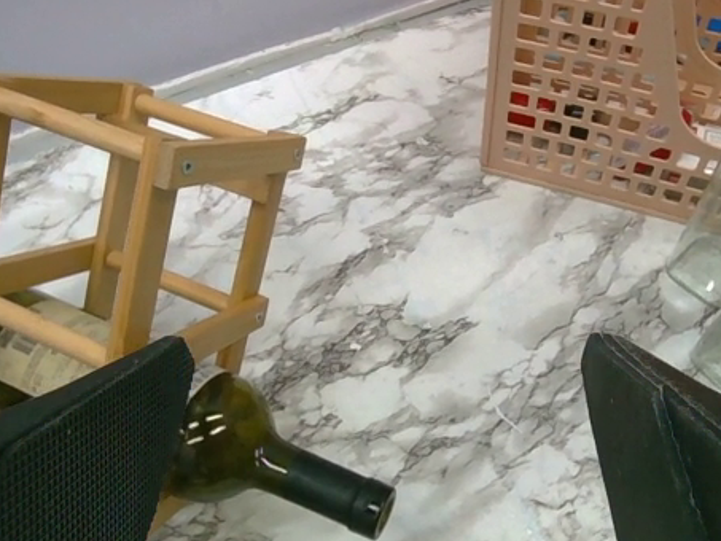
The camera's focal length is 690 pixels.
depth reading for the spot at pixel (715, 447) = 8.4 centimetres
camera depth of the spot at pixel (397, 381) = 49.4 centimetres
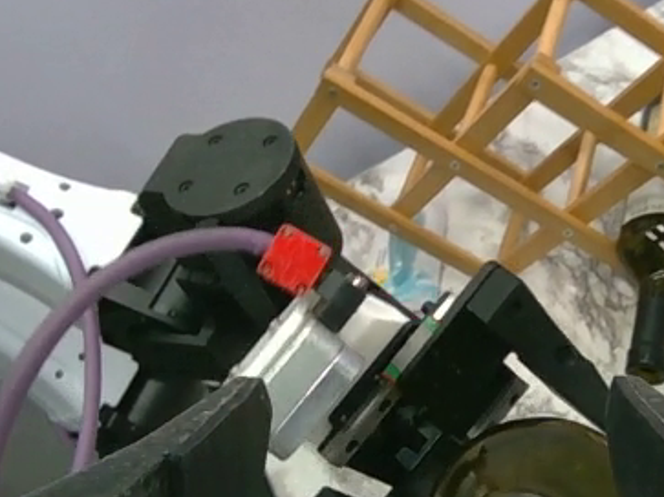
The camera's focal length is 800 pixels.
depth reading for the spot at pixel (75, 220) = 41.1 centimetres
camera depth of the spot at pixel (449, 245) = 68.5 centimetres
